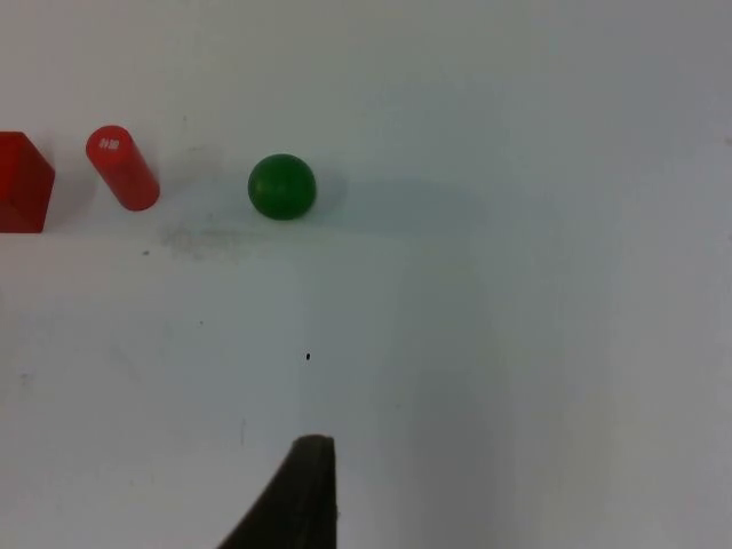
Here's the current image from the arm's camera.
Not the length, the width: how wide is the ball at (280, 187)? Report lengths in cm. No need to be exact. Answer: 4 cm
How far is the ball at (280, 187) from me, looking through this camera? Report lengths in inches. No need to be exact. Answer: 17 in
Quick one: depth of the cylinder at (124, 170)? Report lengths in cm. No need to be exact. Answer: 44 cm
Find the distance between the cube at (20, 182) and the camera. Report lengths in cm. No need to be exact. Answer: 44 cm
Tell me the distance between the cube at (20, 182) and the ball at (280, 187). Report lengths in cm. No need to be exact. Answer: 16 cm
